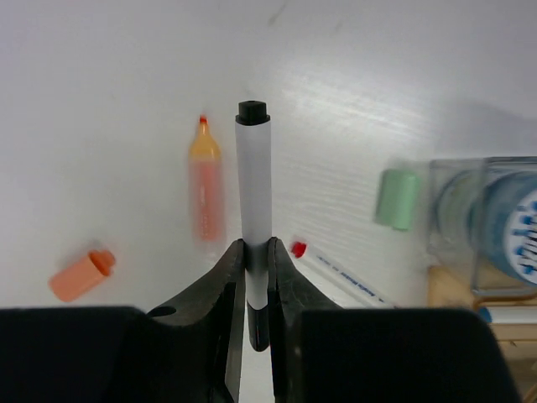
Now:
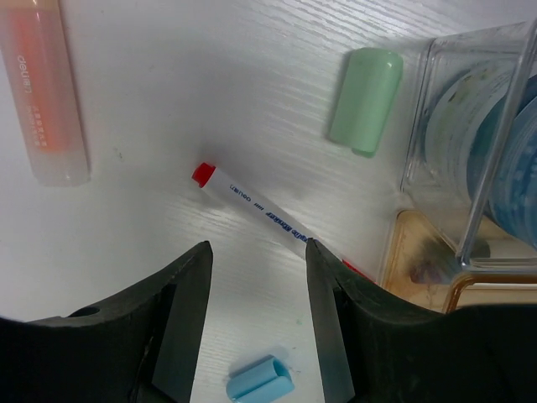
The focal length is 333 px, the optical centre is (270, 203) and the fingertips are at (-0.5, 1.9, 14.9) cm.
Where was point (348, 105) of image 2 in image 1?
[388, 202]
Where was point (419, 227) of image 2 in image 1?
[445, 276]
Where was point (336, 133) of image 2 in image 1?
[381, 218]
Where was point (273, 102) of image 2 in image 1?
[339, 202]
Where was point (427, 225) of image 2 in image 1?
[452, 275]
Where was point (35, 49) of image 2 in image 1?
[211, 181]
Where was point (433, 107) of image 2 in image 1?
[439, 200]
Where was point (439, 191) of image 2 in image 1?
[453, 251]
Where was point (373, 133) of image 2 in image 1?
[406, 217]
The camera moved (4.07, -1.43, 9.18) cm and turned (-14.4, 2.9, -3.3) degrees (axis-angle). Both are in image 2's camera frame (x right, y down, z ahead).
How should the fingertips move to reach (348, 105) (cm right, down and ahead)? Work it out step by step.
Match in image 1: (388, 202)
Lens distortion: small
With the camera's turn undone = (388, 202) rotated by (14.4, -2.9, 3.3) degrees = (375, 124)
Disparity in x = 375 − 348 = 27 px
Pixels from centre = 375 − 270 = 105 px
Depth = (focal length × move right − pixels from centre × move ahead) / disparity = (333 × 4.07 − 105 × 9.18) / 27 = (1355.31 − 963.9) / 27 = 391.41 / 27 = 14.5 cm
Right of the camera = (x − centre x) × depth / focal length = (348 − 270) × 14.5 / 333 = 3.4 cm
Down from the camera = (y − centre y) × depth / focal length = (105 − 203) × 14.5 / 333 = -4.3 cm
From the fingertips = (right, down, depth) − fingertips = (3.4, -4.3, 14.5) − (-0.5, 1.9, 14.9) = (3.9, -6.2, -0.4) cm
Is that point where the fingertips would close? no
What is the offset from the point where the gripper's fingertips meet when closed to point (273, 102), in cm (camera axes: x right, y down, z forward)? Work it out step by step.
Match in image 1: (339, 202)
Lens distortion: small
With the camera's turn undone = (339, 202) rotated by (14.4, -2.9, 3.3) degrees = (326, 121)
Disparity in x = 326 − 273 = 53 px
Pixels from centre = 326 − 270 = 56 px
Depth = (focal length × move right − pixels from centre × move ahead) / disparity = (333 × 4.07 − 56 × 9.18) / 53 = (1355.31 − 514.08) / 53 = 841.23 / 53 = 15.9 cm
Right of the camera = (x − centre x) × depth / focal length = (273 − 270) × 15.9 / 333 = 0.1 cm
Down from the camera = (y − centre y) × depth / focal length = (102 − 203) × 15.9 / 333 = -4.8 cm
From the fingertips = (right, down, depth) − fingertips = (0.1, -4.8, 15.9) − (-0.5, 1.9, 14.9) = (0.6, -6.7, 1.0) cm
Is that point where the fingertips would close? no
